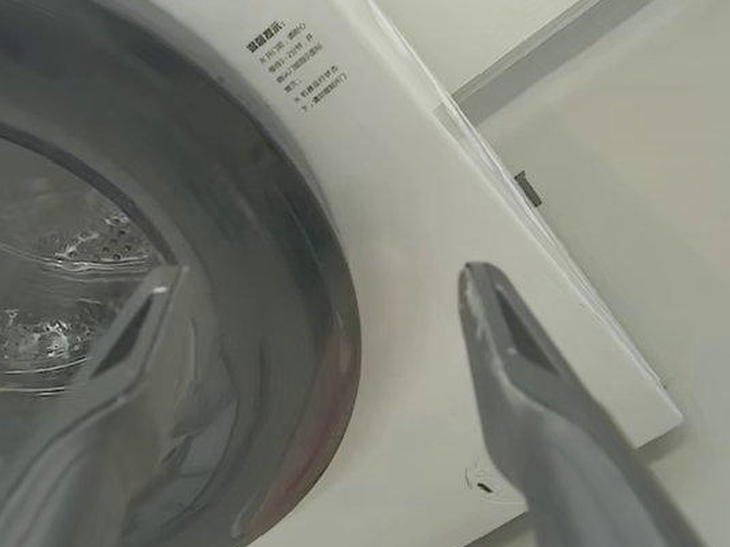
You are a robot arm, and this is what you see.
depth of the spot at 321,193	388 millimetres
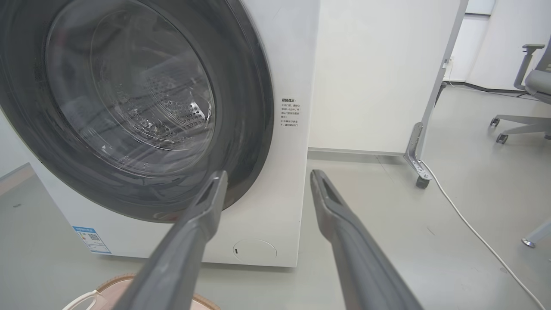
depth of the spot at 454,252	657 millimetres
